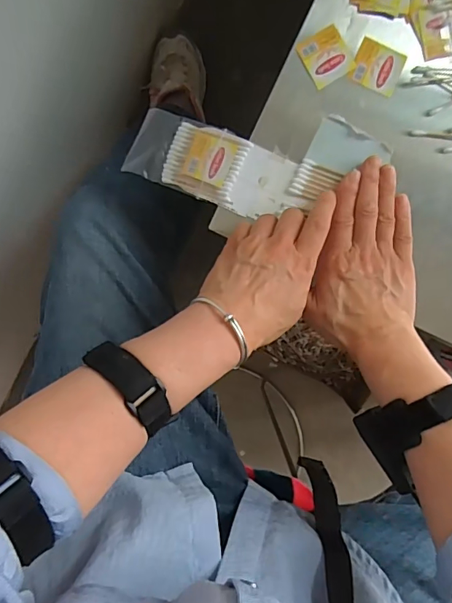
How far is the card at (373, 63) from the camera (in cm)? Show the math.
Endpoints: (354, 57), (400, 77)
True size ≈ 4.5 cm
Size in pixels = √((400 - 354)² + (77 - 57)²) = 50 px
Focal length ≈ 460 px
Distance = focal length × true size / size in pixels = 460 × 4.5 / 50 = 41.4 cm
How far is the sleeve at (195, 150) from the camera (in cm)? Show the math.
Endpoints: (136, 137), (229, 171)
True size ≈ 9.4 cm
Size in pixels = √((229 - 136)² + (171 - 137)²) = 99 px
Distance = focal length × true size / size in pixels = 460 × 9.4 / 99 = 43.7 cm
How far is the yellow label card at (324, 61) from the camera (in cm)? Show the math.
Endpoints: (313, 34), (339, 78)
True size ≈ 4.6 cm
Size in pixels = √((339 - 313)² + (78 - 34)²) = 51 px
Distance = focal length × true size / size in pixels = 460 × 4.6 / 51 = 41.5 cm
